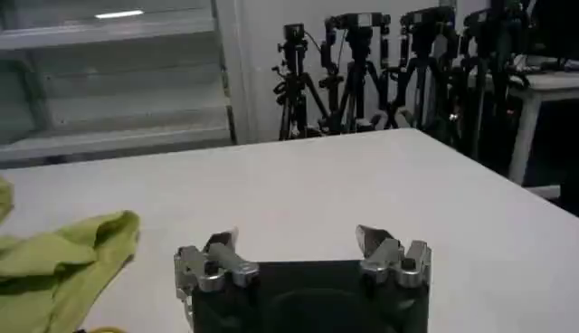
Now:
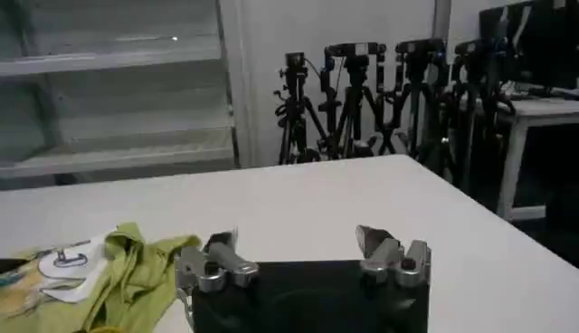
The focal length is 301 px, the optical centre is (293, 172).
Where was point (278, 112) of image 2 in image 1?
[276, 90]
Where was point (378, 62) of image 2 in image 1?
[382, 35]
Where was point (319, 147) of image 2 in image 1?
[321, 127]
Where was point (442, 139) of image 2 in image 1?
[450, 116]
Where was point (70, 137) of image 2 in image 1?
[59, 119]
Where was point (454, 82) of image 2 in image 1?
[462, 57]
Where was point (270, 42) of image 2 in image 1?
[267, 16]
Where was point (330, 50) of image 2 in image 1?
[331, 21]
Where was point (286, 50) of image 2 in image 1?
[284, 24]
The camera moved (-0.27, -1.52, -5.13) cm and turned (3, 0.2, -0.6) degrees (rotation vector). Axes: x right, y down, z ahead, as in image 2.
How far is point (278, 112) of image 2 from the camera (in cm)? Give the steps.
In image 1: (276, 90)
Lens distortion: small
Corrected for the turn = (276, 90) rotated by (-3, -0.2, 0.6) degrees = (276, 107)
Shift in y = 107 - 112 = -5 px, too small to triangulate
Depth by eye ~ 141.7 cm
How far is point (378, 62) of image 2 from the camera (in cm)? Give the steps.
In image 1: (382, 35)
Lens distortion: small
Corrected for the turn = (382, 35) rotated by (-3, -0.2, 0.6) degrees = (380, 55)
Shift in y = 55 - 62 = -7 px, too small to triangulate
Depth by eye ~ 128.8 cm
